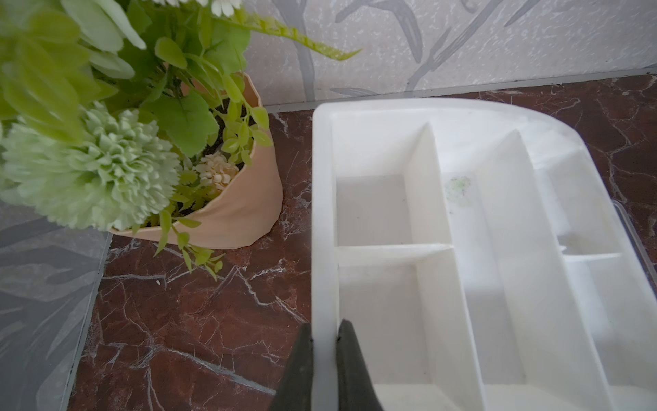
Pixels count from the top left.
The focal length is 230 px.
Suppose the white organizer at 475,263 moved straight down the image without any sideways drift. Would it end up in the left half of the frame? No
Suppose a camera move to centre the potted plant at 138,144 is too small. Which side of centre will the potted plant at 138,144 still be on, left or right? Left
